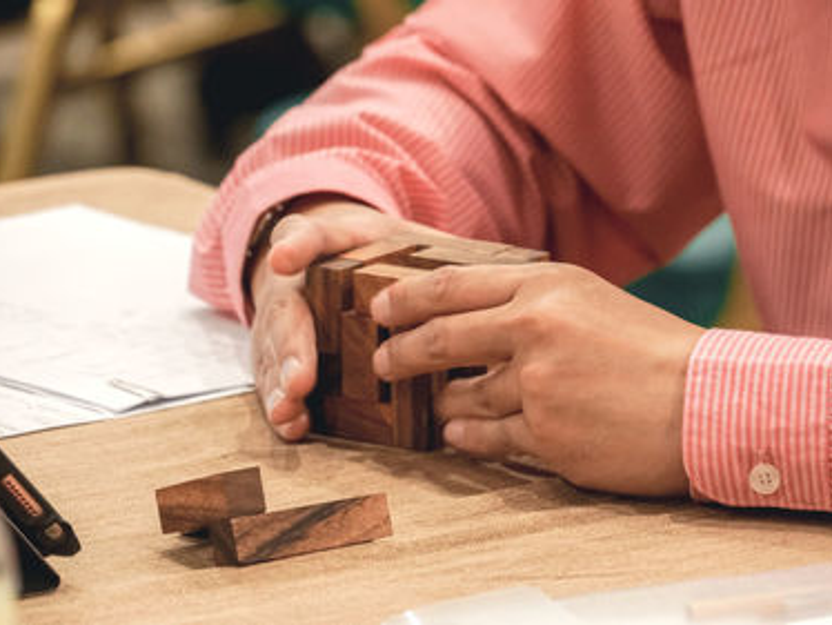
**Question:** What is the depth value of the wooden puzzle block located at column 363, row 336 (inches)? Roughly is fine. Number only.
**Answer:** 41

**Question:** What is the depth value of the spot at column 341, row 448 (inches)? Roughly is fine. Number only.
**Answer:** 40

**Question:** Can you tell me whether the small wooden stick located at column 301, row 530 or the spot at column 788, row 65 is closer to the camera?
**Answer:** small wooden stick located at column 301, row 530

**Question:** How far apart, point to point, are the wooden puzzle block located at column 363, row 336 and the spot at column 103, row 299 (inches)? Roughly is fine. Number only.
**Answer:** 10

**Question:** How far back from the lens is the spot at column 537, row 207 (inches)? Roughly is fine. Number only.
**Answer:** 52

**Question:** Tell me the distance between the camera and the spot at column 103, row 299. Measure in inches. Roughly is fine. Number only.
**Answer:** 48

